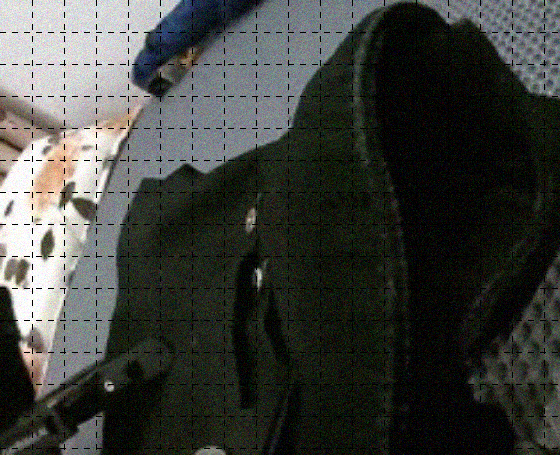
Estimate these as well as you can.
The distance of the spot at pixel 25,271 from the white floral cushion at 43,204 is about 13.5 cm.
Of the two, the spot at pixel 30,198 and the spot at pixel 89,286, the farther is the spot at pixel 30,198.
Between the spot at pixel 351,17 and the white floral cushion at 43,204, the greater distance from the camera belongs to the white floral cushion at 43,204.
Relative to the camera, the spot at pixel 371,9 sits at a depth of 26.4 cm.
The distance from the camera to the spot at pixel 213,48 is 57.5 cm.
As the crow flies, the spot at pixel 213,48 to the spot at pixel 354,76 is 54.3 cm.
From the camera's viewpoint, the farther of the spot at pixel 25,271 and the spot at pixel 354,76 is the spot at pixel 25,271.
